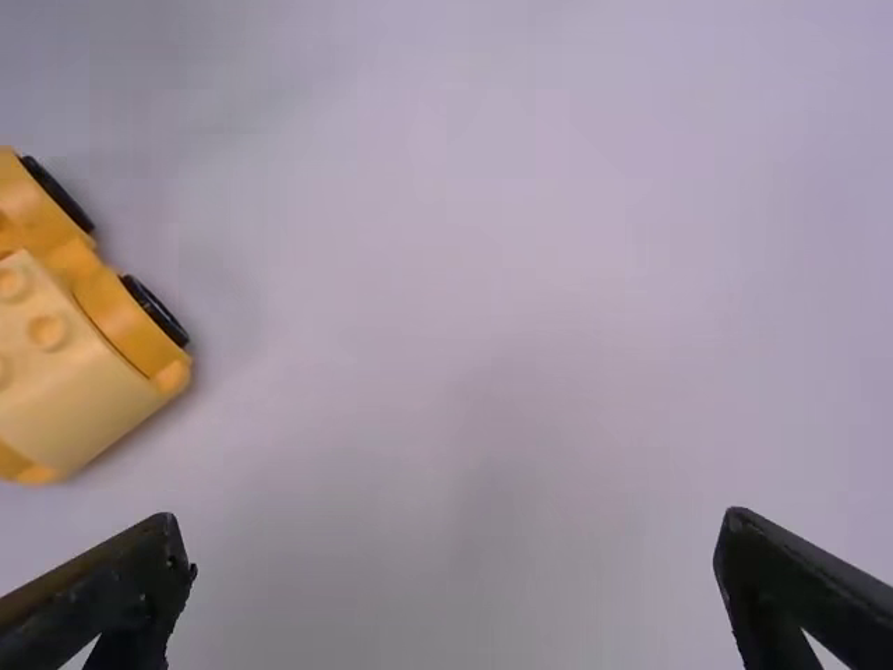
Input: What left/right and up/down correction puts the pale yellow block near column 73, row 397 dead ahead of the jaws?
1. left: 96 mm, up: 0 mm
2. right: 96 mm, up: 0 mm
Output: 1.
Input: What's the camera's distance to the pale yellow block near column 73, row 397?
1. 67 mm
2. 137 mm
Output: 2.
